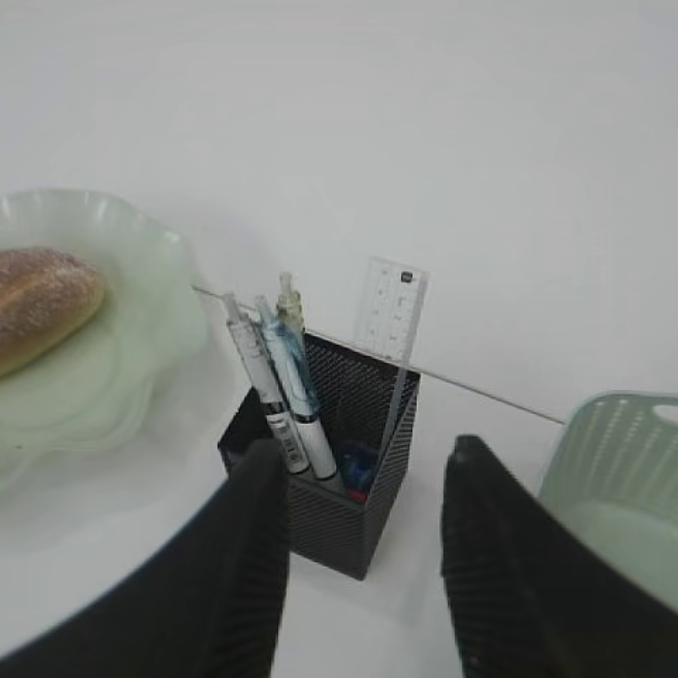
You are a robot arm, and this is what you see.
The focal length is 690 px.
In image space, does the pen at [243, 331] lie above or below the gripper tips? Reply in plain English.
In the 2D image, the pen at [243, 331] is above the gripper tips.
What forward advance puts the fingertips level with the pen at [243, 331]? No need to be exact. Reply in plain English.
Only counting the approach direction, the pen at [243, 331] is forward of the fingertip plane by 18 centimetres.
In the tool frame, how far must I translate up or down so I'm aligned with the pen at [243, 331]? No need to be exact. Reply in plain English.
In the gripper frame, the vertical correction needed to align with the pen at [243, 331] is 6 centimetres down.
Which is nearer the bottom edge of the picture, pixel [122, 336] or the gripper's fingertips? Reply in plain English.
The gripper's fingertips are nearer the bottom of the picture than pixel [122, 336].
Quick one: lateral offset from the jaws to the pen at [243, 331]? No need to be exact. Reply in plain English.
The side-to-side move that centers the gripper on the pen at [243, 331] is 5 centimetres left.
